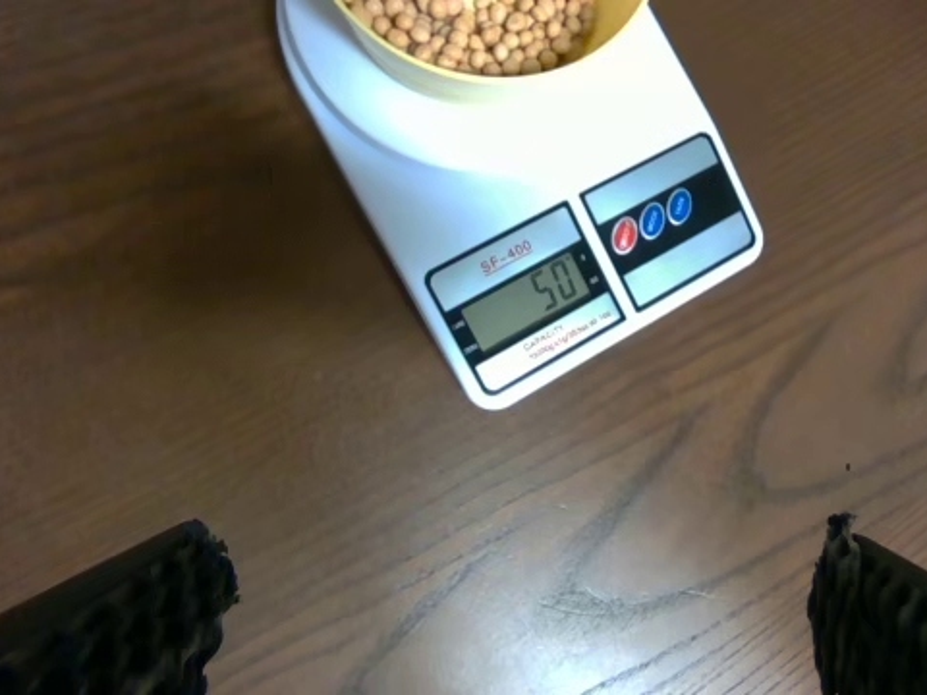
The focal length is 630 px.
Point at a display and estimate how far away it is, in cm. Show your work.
Position in the image: (549, 288)
Opposite edges: (472, 330), (581, 271)
Apparent span = √((581 - 472)² + (330 - 271)²) = 124 px
Real span ≈ 5.1 cm
Distance = focal length · real span / apparent span = 630 · 5.1 / 124 = 25.9 cm
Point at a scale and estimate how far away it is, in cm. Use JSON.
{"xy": [557, 209], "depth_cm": 25.5}
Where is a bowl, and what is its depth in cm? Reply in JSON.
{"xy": [441, 83], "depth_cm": 20.1}
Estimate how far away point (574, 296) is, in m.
0.257
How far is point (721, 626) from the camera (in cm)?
27.6
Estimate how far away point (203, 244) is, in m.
0.248
